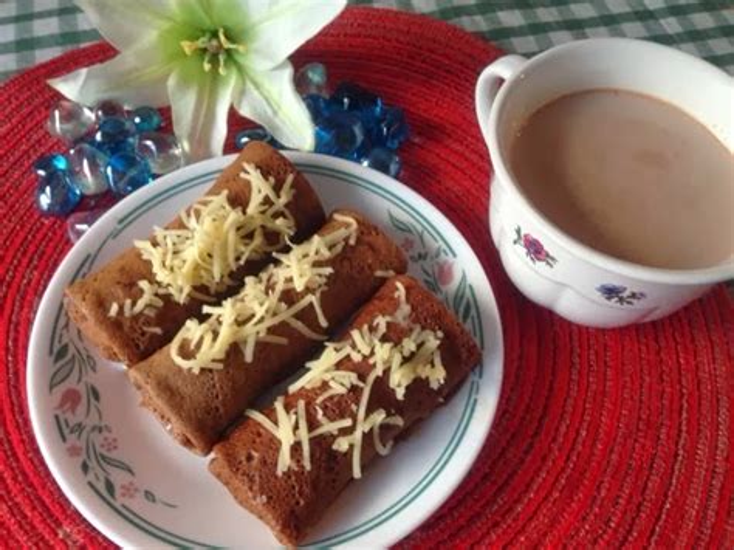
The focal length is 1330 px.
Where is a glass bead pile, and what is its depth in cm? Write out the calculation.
Location: (346, 123)
Endpoints: (237, 134), (404, 141)
Apparent size = √((404 - 237)² + (141 - 134)²) = 167 px
Real size ≈ 7.1 cm
Distance = focal length · real size / apparent size = 1330 · 7.1 / 167 = 56.5 cm
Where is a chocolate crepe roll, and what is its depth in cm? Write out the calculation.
Location: (274, 347)
Endpoints: (160, 419), (380, 233)
Apparent size = √((380 - 160)² + (419 - 233)²) = 288 px
Real size ≈ 10.6 cm
Distance = focal length · real size / apparent size = 1330 · 10.6 / 288 = 49.0 cm
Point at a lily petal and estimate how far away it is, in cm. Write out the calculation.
Location: (120, 79)
Endpoints: (51, 85), (169, 72)
Apparent size = √((169 - 51)² + (85 - 72)²) = 119 px
Real size ≈ 4.7 cm
Distance = focal length · real size / apparent size = 1330 · 4.7 / 119 = 52.5 cm
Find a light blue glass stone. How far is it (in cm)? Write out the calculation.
Location: (89, 169)
Endpoints: (79, 144), (98, 194)
Apparent size = √((98 - 79)² + (194 - 144)²) = 53 px
Real size ≈ 2.1 cm
Distance = focal length · real size / apparent size = 1330 · 2.1 / 53 = 52.7 cm
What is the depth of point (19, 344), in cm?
50.7
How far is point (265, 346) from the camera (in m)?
0.490
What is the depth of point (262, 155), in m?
0.523
